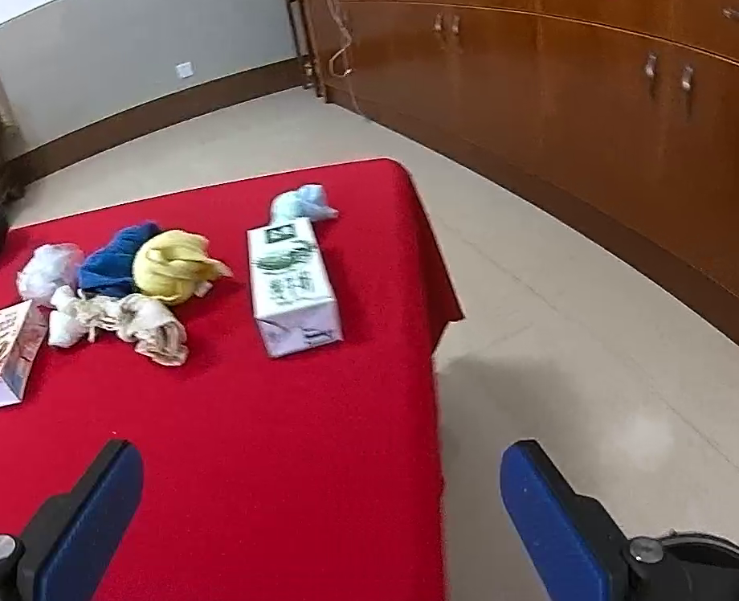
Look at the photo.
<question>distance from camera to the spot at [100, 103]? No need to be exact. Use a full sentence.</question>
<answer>From the lens, the spot at [100, 103] is about 93 inches away.</answer>
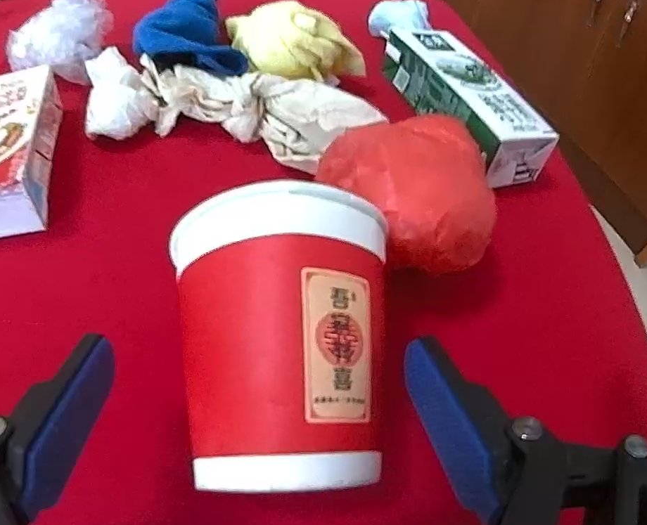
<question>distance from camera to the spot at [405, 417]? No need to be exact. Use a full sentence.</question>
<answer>From the lens, the spot at [405, 417] is about 6 inches away.</answer>
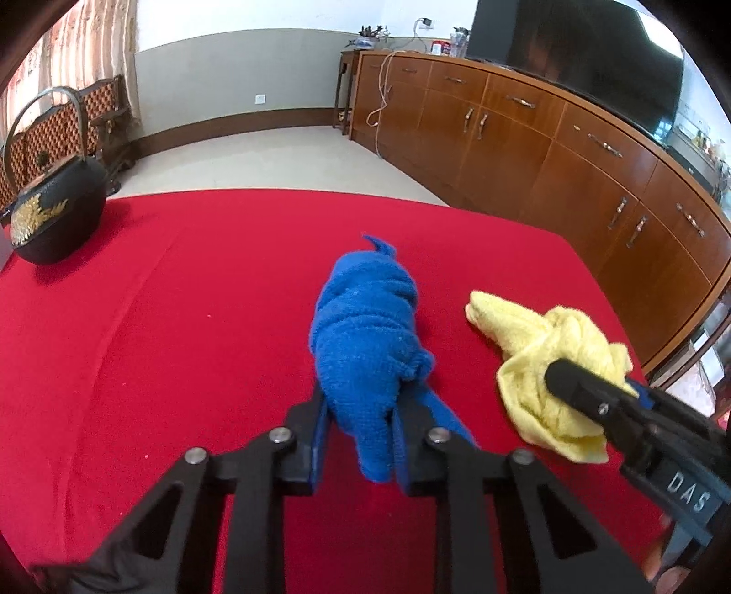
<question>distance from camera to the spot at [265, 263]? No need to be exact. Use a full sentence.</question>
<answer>From the lens, the spot at [265, 263] is about 8 inches away.</answer>
